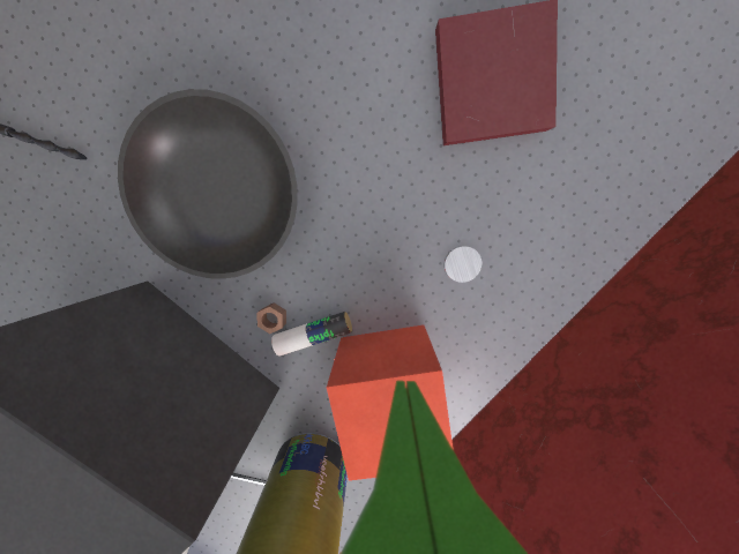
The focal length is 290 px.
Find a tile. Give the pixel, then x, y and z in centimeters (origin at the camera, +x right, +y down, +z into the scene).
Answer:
[498,72], at (6.6, -10.5, 14.9)

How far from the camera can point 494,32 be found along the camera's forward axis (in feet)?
0.48

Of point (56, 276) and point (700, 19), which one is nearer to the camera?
point (700, 19)

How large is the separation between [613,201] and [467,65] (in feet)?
0.38

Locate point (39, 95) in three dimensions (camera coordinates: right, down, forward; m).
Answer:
(-0.189, -0.104, 0.167)

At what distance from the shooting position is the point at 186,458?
0.422 feet

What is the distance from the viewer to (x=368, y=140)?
167 millimetres

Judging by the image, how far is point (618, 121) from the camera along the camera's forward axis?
6.32 inches

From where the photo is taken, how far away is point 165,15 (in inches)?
6.13

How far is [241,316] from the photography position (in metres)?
0.19

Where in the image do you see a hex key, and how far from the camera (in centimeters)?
(248, 478), 22.1 centimeters

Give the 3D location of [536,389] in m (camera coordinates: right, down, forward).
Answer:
(0.335, 0.226, 0.585)

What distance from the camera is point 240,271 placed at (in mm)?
163

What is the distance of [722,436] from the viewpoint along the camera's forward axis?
332 mm

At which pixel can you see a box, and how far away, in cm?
[119,426], 11.9 cm

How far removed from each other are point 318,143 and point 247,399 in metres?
0.16

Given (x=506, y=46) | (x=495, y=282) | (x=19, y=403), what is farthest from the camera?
(x=495, y=282)

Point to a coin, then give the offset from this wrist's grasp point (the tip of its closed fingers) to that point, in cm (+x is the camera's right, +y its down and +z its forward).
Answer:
(462, 263), offset (4.6, -4.3, 8.7)

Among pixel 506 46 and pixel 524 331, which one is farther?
pixel 524 331

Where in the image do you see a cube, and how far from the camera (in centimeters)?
(373, 388), 14.0 centimeters

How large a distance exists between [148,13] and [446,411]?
259 mm

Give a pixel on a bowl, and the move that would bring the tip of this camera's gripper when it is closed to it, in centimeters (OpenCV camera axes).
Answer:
(207, 184), offset (-10.7, -8.9, 7.9)

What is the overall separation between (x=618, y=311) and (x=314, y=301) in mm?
611
